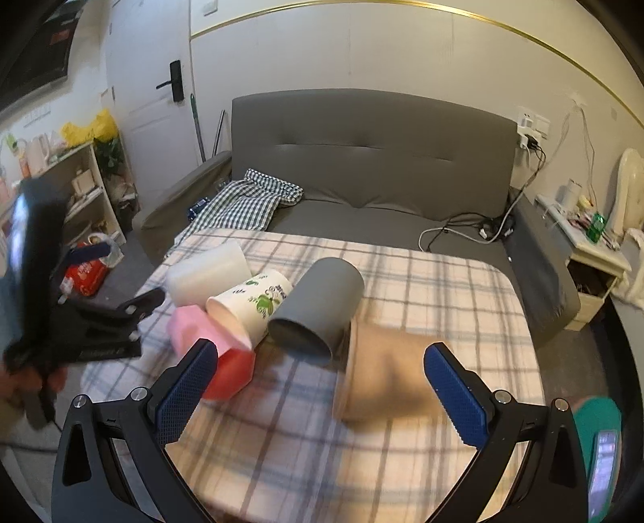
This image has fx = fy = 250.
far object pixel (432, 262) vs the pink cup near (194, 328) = pixel (432, 262)
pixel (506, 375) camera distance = 20.9 cm
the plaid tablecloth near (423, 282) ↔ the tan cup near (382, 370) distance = 20.6 cm
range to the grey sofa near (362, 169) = 84.6 cm
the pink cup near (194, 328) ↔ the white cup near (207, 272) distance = 7.6 cm
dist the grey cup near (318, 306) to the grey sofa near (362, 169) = 75.9 cm
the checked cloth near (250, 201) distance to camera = 80.6 cm
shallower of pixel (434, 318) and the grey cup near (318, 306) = the grey cup near (318, 306)
